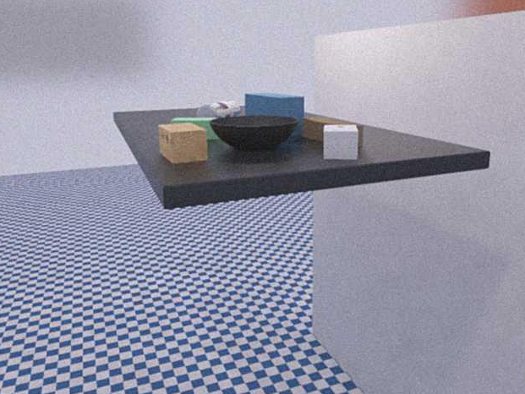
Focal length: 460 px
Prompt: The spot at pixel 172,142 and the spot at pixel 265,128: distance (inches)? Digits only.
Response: 5.7

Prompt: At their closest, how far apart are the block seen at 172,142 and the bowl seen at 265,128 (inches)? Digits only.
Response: 1.1

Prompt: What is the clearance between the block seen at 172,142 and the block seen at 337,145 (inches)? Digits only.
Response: 6.9

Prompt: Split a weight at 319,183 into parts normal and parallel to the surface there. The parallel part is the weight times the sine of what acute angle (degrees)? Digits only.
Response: 90

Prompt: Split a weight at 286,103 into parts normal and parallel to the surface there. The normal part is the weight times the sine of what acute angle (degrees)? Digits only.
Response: 0

